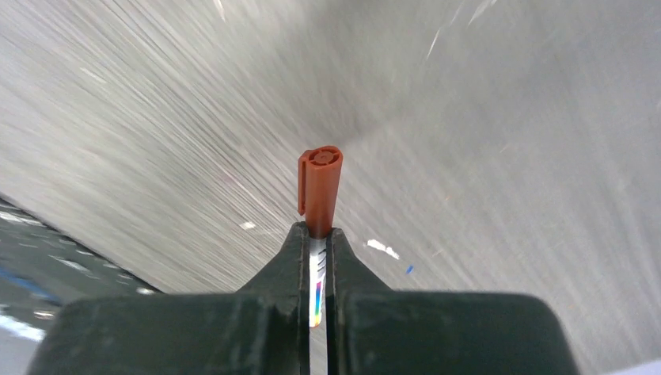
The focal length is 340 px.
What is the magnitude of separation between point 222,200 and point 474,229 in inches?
6.36

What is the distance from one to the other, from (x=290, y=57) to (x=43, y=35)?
111mm

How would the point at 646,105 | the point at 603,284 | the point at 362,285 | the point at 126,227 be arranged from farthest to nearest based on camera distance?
1. the point at 603,284
2. the point at 126,227
3. the point at 646,105
4. the point at 362,285

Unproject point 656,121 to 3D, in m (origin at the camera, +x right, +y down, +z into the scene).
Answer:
(0.172, -0.035, 0.181)

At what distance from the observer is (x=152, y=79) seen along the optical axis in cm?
16.4

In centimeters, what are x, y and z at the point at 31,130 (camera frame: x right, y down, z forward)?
(-15.8, -3.0, 17.8)

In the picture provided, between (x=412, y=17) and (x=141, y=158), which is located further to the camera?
(x=141, y=158)

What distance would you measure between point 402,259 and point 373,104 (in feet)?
0.379

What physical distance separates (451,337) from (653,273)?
319 millimetres

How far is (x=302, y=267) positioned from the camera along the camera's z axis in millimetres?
95

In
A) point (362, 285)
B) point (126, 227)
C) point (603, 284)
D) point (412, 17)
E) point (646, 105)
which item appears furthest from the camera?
point (603, 284)

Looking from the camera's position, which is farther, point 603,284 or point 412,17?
point 603,284

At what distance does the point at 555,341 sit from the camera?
32 millimetres

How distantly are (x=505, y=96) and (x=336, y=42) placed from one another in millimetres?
89

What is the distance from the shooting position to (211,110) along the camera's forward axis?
0.174 meters

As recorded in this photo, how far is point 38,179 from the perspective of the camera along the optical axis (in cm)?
19.5

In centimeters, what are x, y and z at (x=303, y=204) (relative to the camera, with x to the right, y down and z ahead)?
(-1.0, 0.6, 12.5)

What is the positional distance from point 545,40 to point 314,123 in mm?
114

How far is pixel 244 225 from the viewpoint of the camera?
0.715 feet

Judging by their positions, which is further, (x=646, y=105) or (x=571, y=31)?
(x=646, y=105)

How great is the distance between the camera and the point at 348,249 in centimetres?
11.2

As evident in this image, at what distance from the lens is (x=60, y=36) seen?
15.3cm

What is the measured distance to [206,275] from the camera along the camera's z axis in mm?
244
